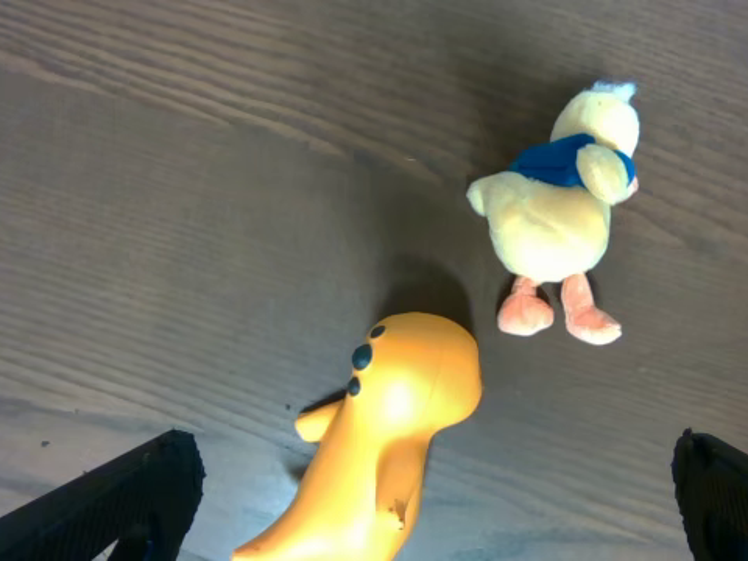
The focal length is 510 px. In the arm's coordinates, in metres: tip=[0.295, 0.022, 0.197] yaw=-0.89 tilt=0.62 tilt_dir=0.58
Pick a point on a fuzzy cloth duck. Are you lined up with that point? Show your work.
Fuzzy cloth duck: at (544, 201)
Going straight down, the gripper lands at: (407, 401)
Offset right in the image ~ 0.066 m
Offset up in the image ~ 0.098 m
Image right, in the arm's axes = (cos(yaw), sin(yaw)) = (cos(-0.89), sin(-0.89)) = (0.629, -0.777)
Image up, in the arm's axes = (-sin(yaw), cos(yaw)) = (0.777, 0.629)
Move = offset right * image right + offset up * image up = 0.066 * (0.629, -0.777) + 0.098 * (0.777, 0.629) = (0.118, 0.010) m
Target = tip + move = (0.295, 0.022) + (0.118, 0.010) = (0.413, 0.032) m
Distance to move = sqrt(0.118**2 + 0.010**2) = 0.118 m
Lined up (within 0.02 m)? 0.118 >= 0.02, so no
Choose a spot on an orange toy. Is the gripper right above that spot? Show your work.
Orange toy: at (346, 521)
Going straight down, the gripper lands at: (407, 401)
Offset right in the image ~ -0.027 m
Offset up in the image ~ -0.051 m
Image right, in the arm's axes = (cos(yaw), sin(yaw)) = (cos(-0.89), sin(-0.89)) = (0.629, -0.777)
Image up, in the arm's axes = (-sin(yaw), cos(yaw)) = (0.777, 0.629)
Move = offset right * image right + offset up * image up = -0.027 * (0.629, -0.777) + (-0.051) * (0.777, 0.629) = (-0.057, -0.011) m
Target = tip + move = (0.295, 0.022) + (-0.057, -0.011) = (0.238, 0.011) m
Distance to move = sqrt((-0.057)**2 + (-0.011)**2) = 0.058 m
Lined up (within 0.02 m)? 0.058 >= 0.02, so no
